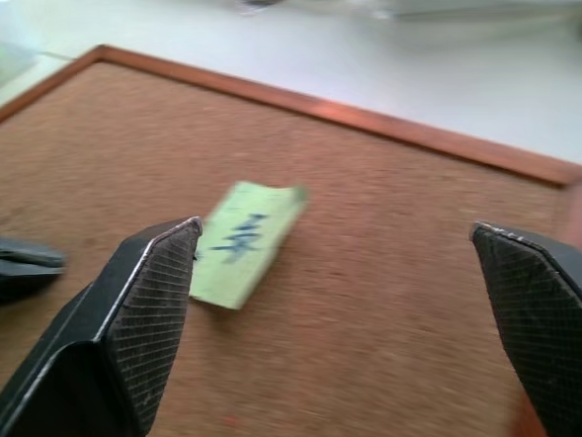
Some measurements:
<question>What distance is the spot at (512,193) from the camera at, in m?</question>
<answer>~0.187 m</answer>
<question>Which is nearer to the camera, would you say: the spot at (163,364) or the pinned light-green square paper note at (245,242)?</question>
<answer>The spot at (163,364)</answer>
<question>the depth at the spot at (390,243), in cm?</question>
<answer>~17.9 cm</answer>
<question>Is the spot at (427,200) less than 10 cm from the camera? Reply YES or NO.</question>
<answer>NO</answer>
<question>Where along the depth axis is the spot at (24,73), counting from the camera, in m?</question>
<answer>~0.345 m</answer>
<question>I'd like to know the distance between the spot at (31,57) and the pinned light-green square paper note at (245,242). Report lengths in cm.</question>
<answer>~30.7 cm</answer>
